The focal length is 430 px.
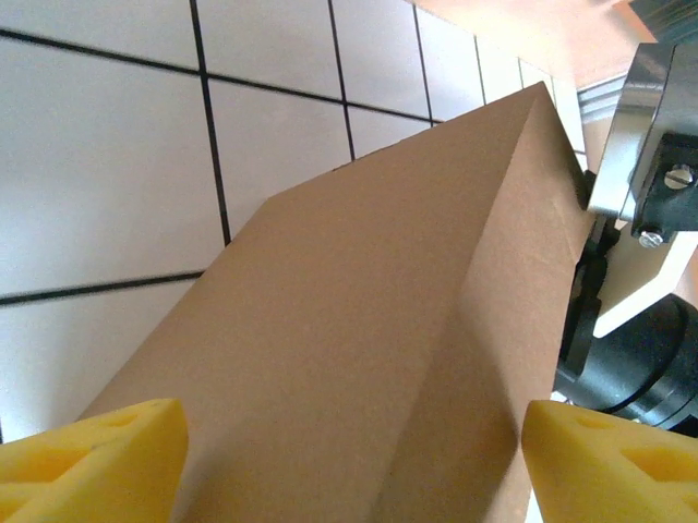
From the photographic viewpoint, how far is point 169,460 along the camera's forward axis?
8.6 cm

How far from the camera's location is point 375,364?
0.089 m

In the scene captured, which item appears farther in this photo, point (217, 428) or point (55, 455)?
point (217, 428)

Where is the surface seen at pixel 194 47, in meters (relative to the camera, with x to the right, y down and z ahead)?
(-0.077, -0.109, 0.215)

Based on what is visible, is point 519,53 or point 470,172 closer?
point 470,172

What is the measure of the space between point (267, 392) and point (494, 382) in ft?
0.171

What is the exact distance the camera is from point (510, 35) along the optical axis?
1.423ft

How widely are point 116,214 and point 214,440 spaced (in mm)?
123

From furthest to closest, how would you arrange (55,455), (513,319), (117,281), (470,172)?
1. (117,281)
2. (470,172)
3. (513,319)
4. (55,455)

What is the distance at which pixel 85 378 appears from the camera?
0.556 ft

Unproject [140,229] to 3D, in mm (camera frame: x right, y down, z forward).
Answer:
(-91, -15, 189)

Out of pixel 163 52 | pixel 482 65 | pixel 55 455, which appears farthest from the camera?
pixel 482 65

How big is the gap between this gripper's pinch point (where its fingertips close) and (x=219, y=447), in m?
0.032

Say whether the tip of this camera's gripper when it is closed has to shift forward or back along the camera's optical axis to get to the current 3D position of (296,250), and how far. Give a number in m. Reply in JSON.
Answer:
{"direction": "forward", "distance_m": 0.060}

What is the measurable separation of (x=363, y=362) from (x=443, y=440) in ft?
0.075

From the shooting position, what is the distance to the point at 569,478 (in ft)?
0.250

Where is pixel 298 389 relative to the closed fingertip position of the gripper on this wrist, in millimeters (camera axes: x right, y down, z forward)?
(-12, -6, 4)

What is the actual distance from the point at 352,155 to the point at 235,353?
0.630ft

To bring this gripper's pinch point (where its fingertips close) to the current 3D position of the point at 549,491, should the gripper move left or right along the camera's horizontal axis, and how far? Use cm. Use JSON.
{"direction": "right", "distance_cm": 3.8}

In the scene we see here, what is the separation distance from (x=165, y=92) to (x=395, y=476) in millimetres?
200

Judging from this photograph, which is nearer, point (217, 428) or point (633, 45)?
point (217, 428)

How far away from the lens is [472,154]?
12.8cm

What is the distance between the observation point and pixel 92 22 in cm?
18.3

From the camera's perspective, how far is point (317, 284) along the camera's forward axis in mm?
126

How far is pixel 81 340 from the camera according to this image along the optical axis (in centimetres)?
17.0

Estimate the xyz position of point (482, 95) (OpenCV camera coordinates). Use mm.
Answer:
(133, -166, 423)

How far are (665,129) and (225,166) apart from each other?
0.183m
